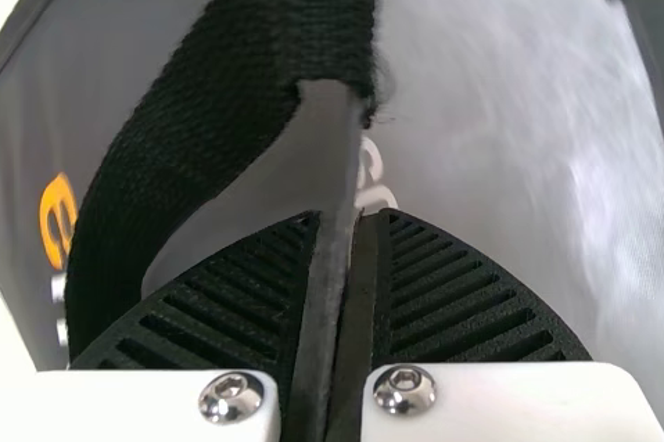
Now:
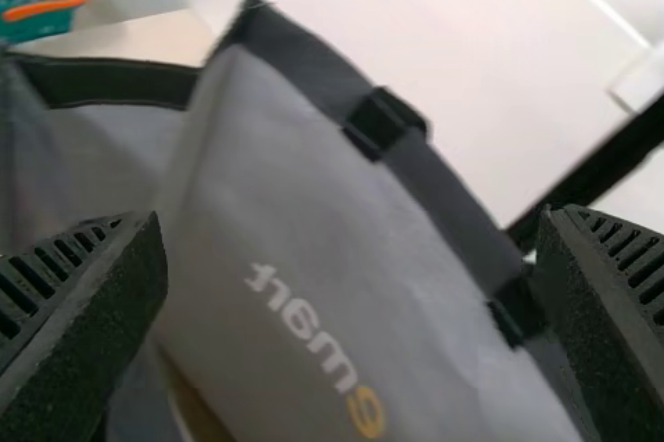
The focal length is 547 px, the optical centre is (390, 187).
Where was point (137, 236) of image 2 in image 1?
on the gripper
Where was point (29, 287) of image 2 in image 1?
on the gripper
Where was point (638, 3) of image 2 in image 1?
out of view
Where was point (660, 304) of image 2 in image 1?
on the gripper
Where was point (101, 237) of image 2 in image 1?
on the gripper
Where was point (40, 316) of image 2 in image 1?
on the gripper
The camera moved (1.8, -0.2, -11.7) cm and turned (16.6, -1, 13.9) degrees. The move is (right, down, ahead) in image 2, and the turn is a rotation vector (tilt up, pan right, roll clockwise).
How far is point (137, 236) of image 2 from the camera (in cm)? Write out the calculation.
In image 1: it moves with the camera, so can't triangulate
Depth ≈ 10.2 cm
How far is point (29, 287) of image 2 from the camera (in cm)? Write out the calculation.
In image 1: it moves with the camera, so can't triangulate
Depth ≈ 8.5 cm
